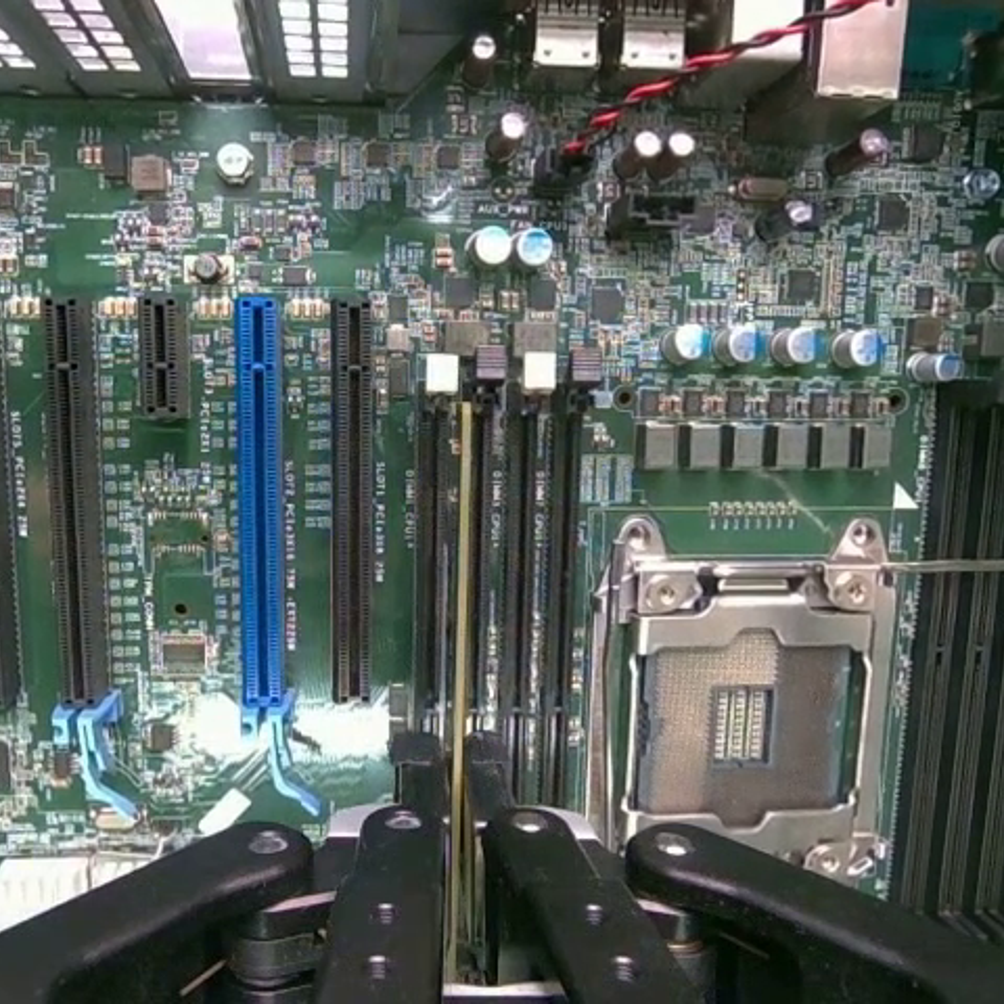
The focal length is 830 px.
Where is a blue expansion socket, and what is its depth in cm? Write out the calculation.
Pixel: (260, 503)
Edges: (257, 295), (264, 709)
Apparent size = √((264 − 257)² + (709 − 295)²) = 414 px
Actual size ≈ 9.3 cm
Depth = focal length × actual size / apparent size = 830 × 9.3 / 414 = 18.6 cm
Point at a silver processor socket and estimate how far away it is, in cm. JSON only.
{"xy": [747, 701], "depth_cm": 20.3}
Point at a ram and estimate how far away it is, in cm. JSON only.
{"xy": [463, 607], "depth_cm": 19.1}
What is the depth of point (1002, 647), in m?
0.207
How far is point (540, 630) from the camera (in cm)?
19.8
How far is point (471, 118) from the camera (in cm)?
18.3
